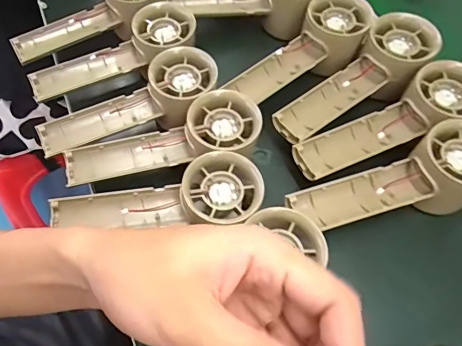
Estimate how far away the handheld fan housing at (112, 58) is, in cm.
37.4
